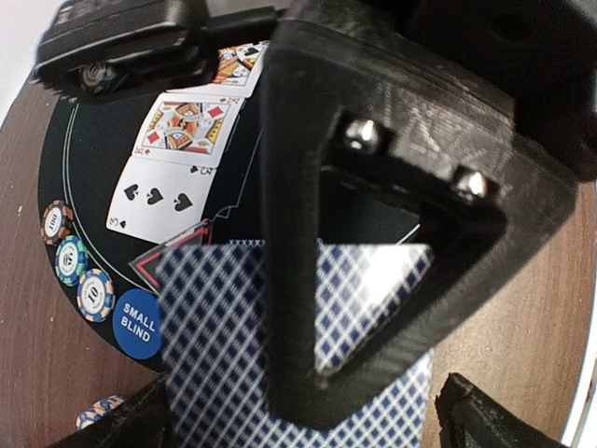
> How far from pixel 556,371 is pixel 34,294, in millimeters?
428
> How much is the distance from pixel 271,280 to pixel 48,269, in millimeters?
286
> I need to know if pixel 271,280 is closer than 80 millimeters to the camera.
yes
